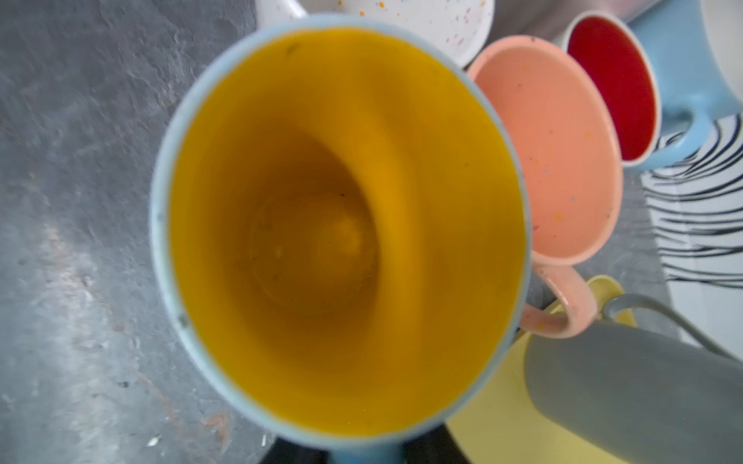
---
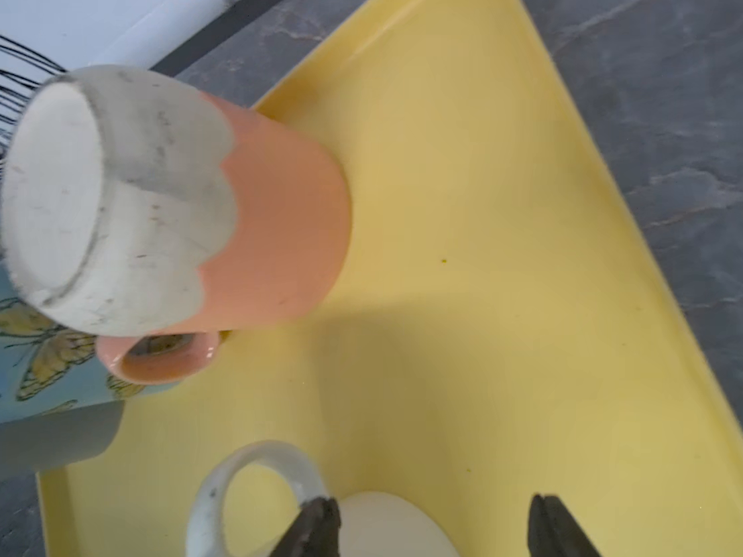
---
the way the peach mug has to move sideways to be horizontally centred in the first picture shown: left.
